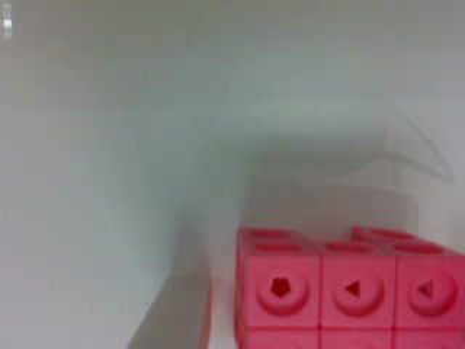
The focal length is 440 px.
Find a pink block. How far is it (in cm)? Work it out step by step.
Position in the image: (358, 271)
Endpoints: (354, 242), (354, 326)
Size in pixels = 326 - 242 = 84 px
Real size ≈ 2.4 cm
Depth = focal length × real size / size in pixels = 440 × 2.4 / 84 = 12.6 cm
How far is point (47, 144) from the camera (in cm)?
14.4
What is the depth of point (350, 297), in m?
0.117
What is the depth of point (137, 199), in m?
0.146
